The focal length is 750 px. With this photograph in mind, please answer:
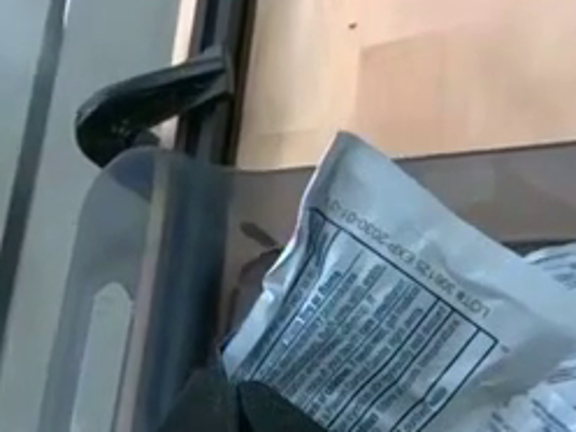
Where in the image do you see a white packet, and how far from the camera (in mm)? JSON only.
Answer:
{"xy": [400, 307], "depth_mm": 104}

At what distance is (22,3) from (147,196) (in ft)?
6.62

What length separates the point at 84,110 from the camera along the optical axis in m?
0.32

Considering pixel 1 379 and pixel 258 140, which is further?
pixel 1 379

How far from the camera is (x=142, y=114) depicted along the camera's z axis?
0.32 meters

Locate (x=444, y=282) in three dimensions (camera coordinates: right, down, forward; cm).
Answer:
(2.0, 0.9, 10.4)

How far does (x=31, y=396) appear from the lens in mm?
1526

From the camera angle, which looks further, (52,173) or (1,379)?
(52,173)

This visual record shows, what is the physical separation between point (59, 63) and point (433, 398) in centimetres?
191.8

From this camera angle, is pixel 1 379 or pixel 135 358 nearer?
pixel 135 358

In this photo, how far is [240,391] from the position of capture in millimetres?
100

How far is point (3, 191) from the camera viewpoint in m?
1.81

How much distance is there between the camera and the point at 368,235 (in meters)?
0.10

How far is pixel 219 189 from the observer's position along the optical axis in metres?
0.27

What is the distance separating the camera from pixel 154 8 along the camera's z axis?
5.821 feet

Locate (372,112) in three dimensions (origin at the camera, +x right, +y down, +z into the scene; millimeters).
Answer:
(31, -39, 300)

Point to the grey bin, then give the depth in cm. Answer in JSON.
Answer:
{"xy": [124, 328], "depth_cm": 24.9}

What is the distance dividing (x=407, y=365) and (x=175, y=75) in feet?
0.75

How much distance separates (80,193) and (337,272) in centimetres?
164.2
